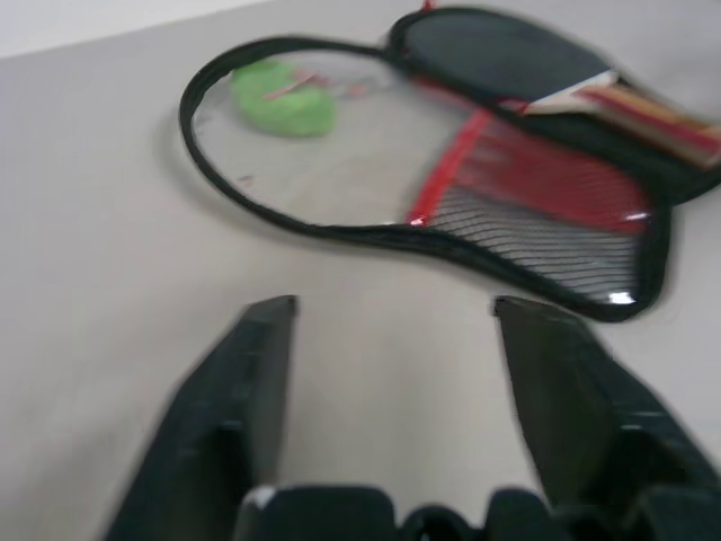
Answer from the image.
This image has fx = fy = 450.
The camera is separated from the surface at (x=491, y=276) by 0.202 m.
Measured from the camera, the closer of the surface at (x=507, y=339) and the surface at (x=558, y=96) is the surface at (x=507, y=339).
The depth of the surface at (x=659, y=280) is 0.208 m.
